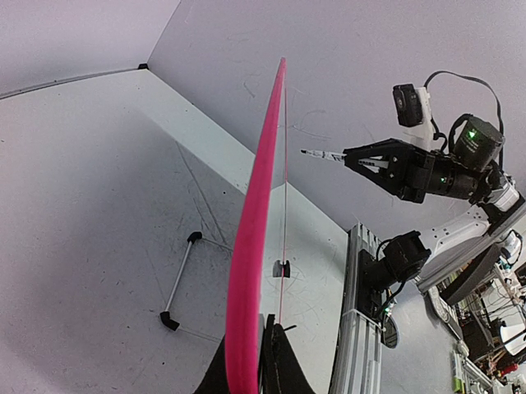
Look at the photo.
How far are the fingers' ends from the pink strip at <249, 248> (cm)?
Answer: 5.2 centimeters
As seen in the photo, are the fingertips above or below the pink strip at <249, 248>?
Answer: below
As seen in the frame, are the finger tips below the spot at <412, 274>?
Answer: yes
